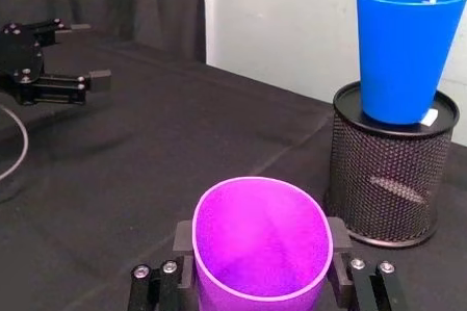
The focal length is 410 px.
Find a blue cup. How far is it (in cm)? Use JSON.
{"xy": [409, 19], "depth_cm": 22.4}
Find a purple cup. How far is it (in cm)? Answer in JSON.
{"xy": [263, 247], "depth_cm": 17.2}
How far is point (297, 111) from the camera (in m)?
0.504
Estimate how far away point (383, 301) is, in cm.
13.1
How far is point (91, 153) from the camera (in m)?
0.424
